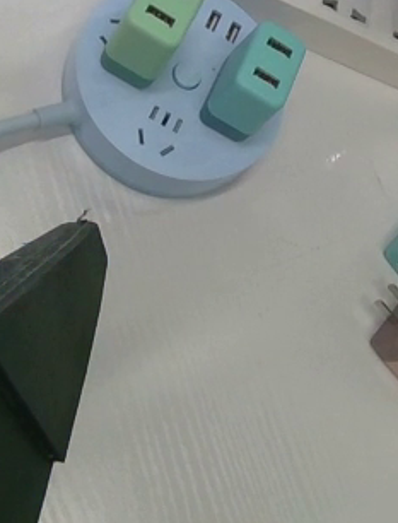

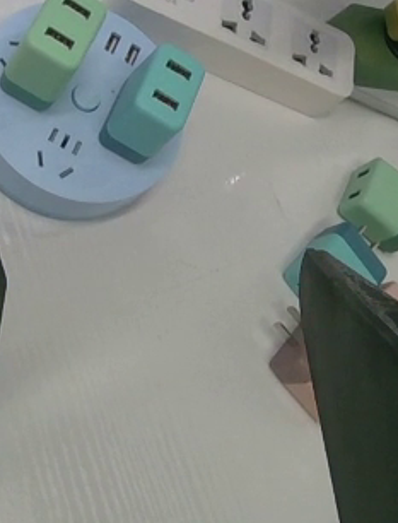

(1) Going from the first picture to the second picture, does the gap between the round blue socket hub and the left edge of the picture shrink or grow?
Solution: shrink
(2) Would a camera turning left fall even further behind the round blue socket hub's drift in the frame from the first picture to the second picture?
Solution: no
